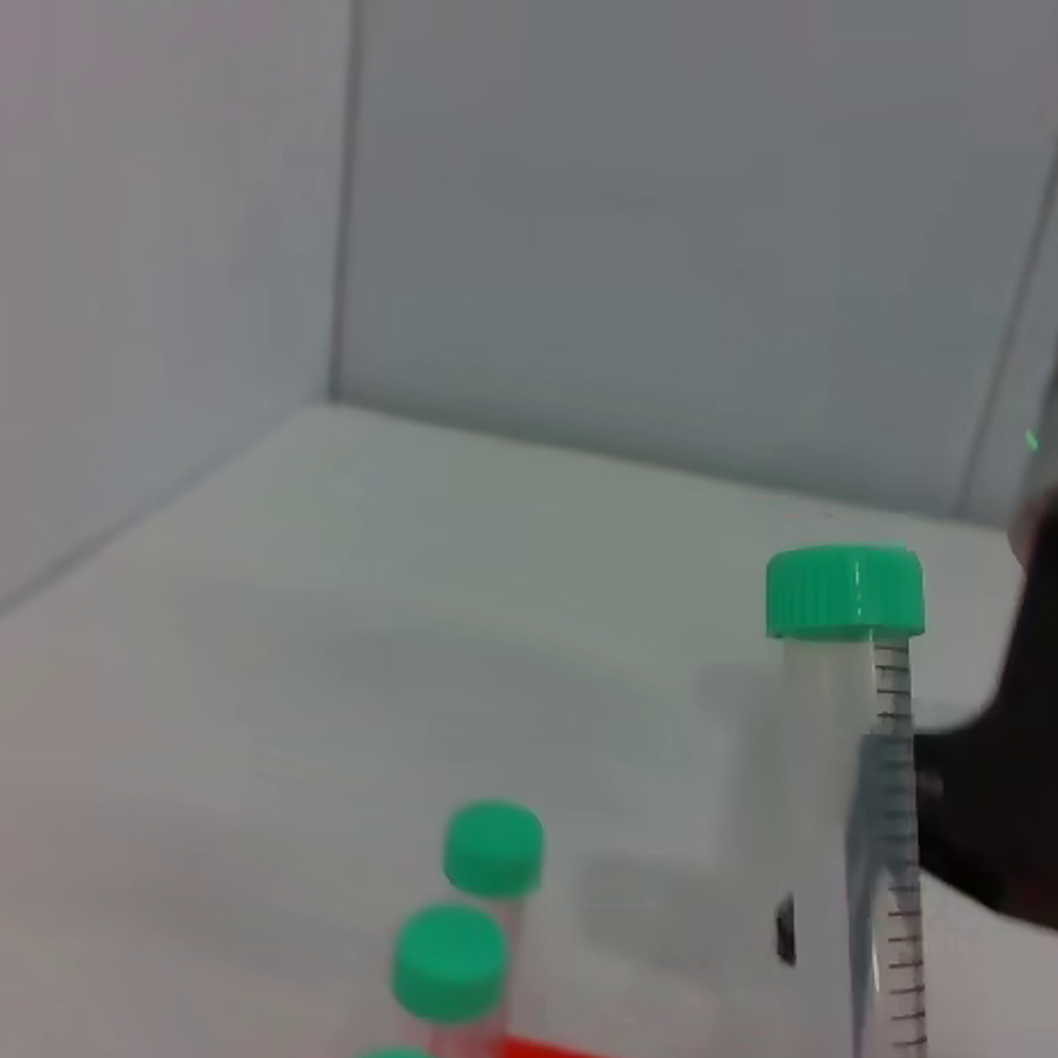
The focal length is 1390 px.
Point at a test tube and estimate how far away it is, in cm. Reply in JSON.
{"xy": [450, 962], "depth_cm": 25.2}
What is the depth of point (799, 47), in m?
0.72
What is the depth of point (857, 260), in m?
0.75
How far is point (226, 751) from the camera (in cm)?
50.7
